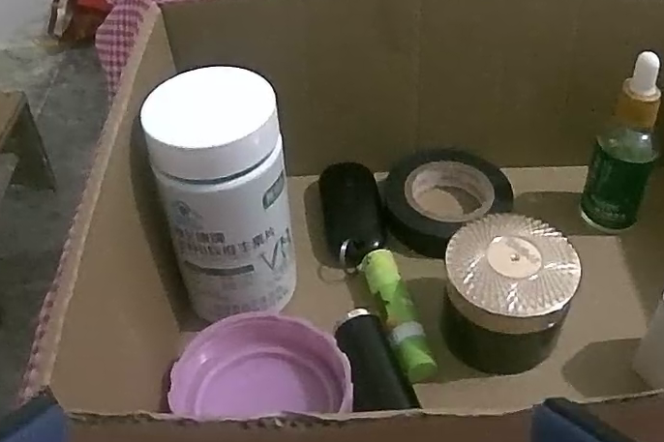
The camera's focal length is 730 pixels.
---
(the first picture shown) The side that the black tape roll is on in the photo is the right.
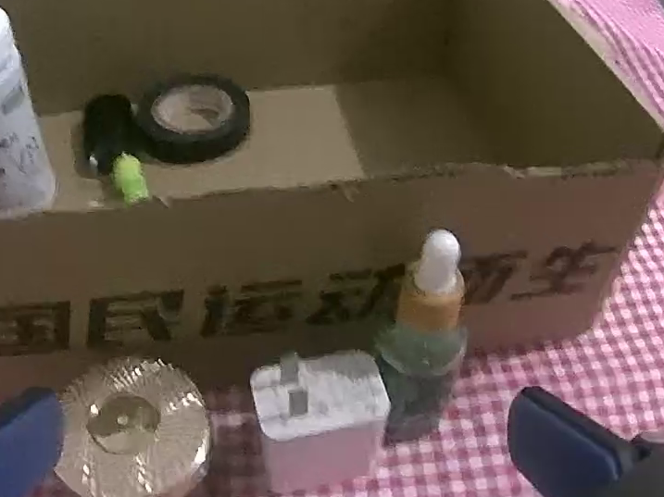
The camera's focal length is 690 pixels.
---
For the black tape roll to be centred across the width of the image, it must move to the right.
